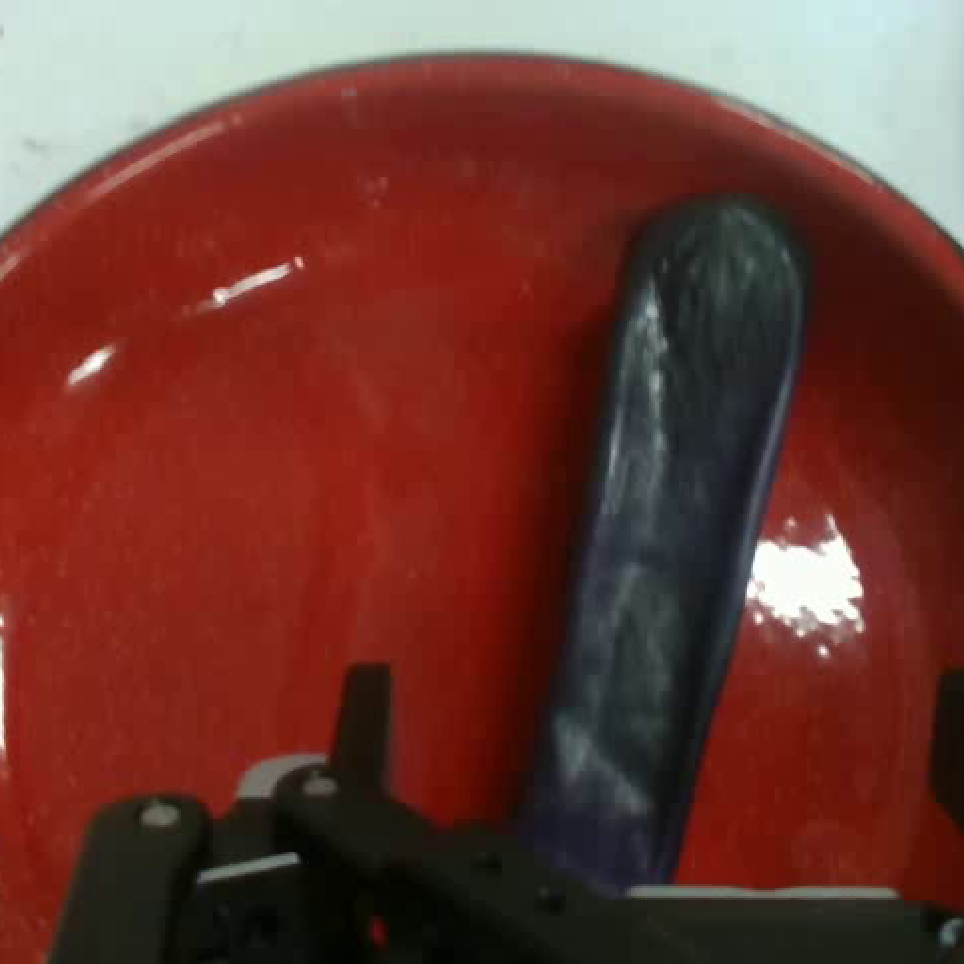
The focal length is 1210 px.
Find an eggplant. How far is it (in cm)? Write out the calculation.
Position in the image: (685, 503)
Endpoints: (584, 526), (752, 559)
Size in pixels = √((752 - 584)² + (559 - 526)²) = 171 px
Physical size ≈ 3.0 cm
Distance from the camera = focal length · physical size / size in pixels = 1210 · 3.0 / 171 = 21.2 cm
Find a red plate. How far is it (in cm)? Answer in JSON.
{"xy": [213, 563], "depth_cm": 26.0}
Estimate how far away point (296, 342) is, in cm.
27.5
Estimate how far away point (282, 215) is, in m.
0.273
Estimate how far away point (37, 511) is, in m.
0.260
